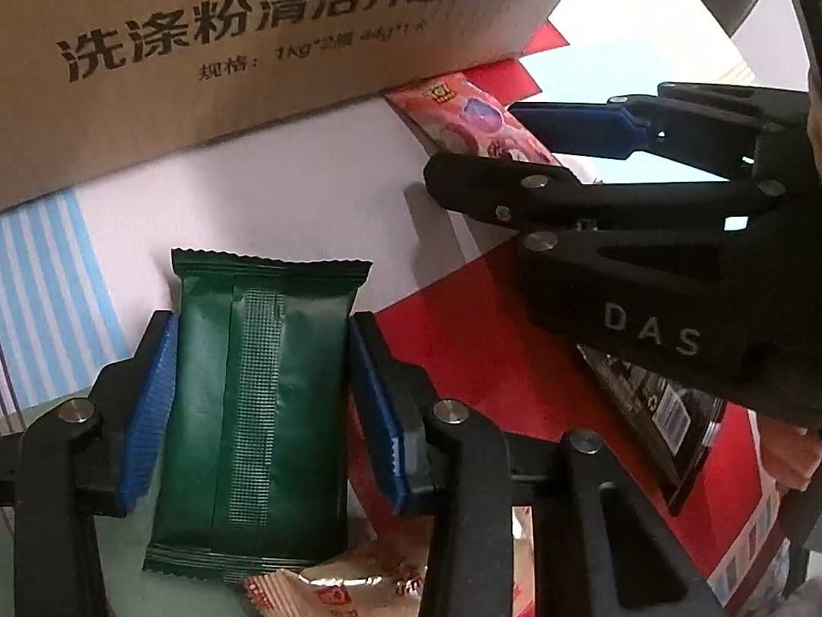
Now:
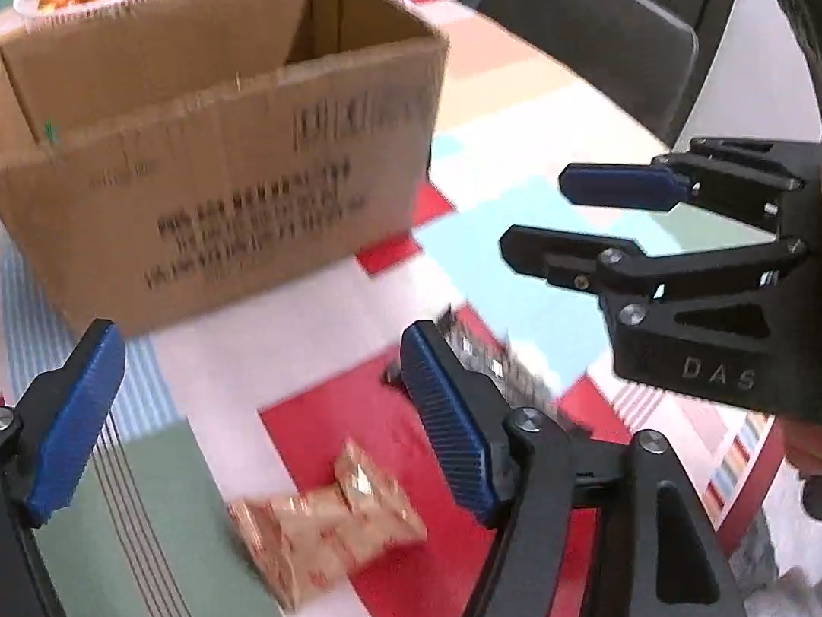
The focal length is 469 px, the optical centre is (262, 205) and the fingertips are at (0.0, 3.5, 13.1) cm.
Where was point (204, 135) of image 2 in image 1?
out of view
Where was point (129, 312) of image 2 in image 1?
[34, 131]
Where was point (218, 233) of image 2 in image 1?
out of view
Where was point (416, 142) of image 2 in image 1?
out of view
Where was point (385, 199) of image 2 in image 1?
out of view
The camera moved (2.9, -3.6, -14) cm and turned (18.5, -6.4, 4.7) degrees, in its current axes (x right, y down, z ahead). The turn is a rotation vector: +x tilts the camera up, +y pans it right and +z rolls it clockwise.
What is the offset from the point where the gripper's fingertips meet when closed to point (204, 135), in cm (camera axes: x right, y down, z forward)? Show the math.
Match in image 1: out of view, so can't triangulate
Depth by eye ≈ 19.3 cm
Right of the camera = (x - centre x) * depth / focal length = (204 - 262) * 19.3 / 469 = -2.4 cm
Down from the camera = (y - centre y) * depth / focal length = (135 - 205) * 19.3 / 469 = -2.9 cm
Offset = (right, down, depth) - fingertips = (-2.4, -2.9, 19.3) - (0.0, 3.5, 13.1) = (-2.4, -6.4, 6.2) cm
Is that point where the fingertips would close? no
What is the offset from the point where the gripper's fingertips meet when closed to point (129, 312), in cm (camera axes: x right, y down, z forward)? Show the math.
Match in image 1: (34, 131)
Lens distortion: too large to triangulate
Depth by eye ≈ 25.2 cm
Right of the camera ≈ -7.5 cm
Down from the camera ≈ 6.0 cm
Offset = (right, down, depth) - fingertips = (-7.5, 6.0, 25.2) - (0.0, 3.5, 13.1) = (-7.5, 2.5, 12.1) cm
Is that point where the fingertips would close? no
